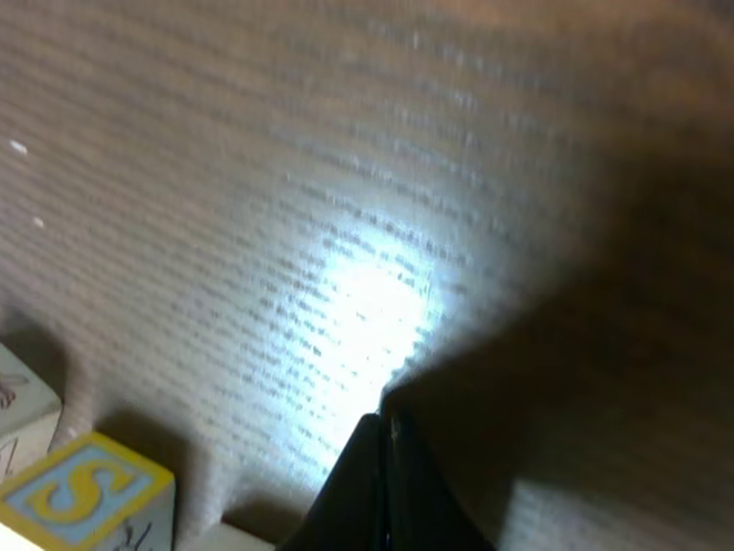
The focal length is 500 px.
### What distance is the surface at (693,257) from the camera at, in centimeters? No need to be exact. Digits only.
7

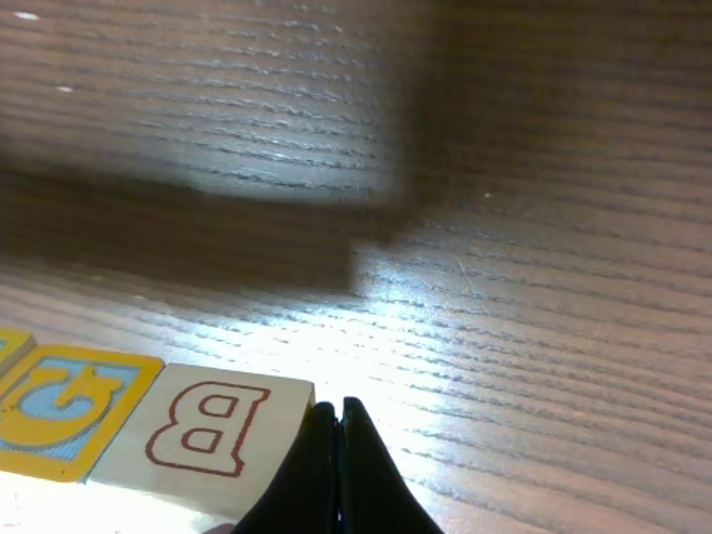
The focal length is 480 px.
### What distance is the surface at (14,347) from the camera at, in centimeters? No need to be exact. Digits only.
10

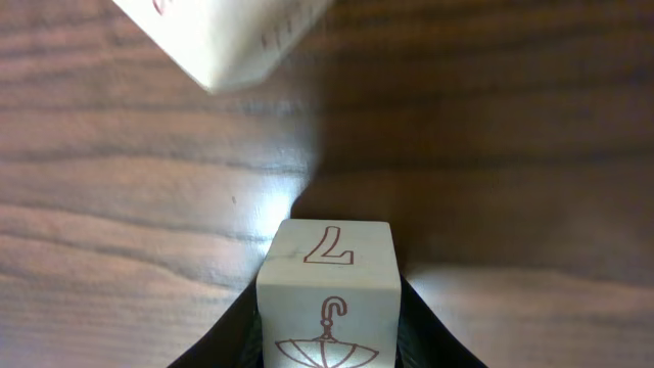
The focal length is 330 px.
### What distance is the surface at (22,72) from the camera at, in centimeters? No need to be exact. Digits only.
10

